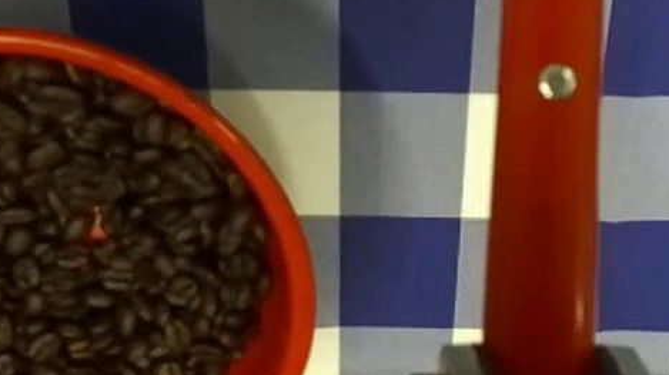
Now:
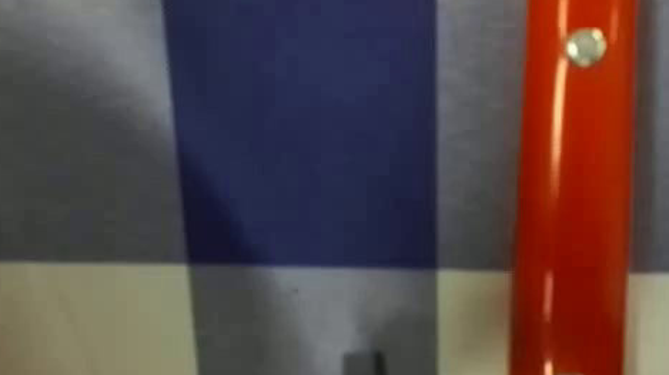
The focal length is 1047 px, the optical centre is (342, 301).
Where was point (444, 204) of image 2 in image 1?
[475, 61]
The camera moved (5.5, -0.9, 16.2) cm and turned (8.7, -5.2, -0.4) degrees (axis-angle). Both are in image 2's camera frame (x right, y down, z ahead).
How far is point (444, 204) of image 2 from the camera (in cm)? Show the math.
Match in image 1: (475, 61)
Lens distortion: small
Corrected for the turn = (475, 61) rotated by (-8.7, 5.2, 0.4) degrees = (570, 223)
Disparity in x = 570 - 444 = 126 px
Pixels from centre = 570 - 342 = 228 px
Depth = (focal length × move right - pixels from centre × move ahead) / disparity = (1047 × 5.5 - 228 × 16.2) / 126 = (5758.5 - 3693.6) / 126 = 2064.9 / 126 = 16.4 cm
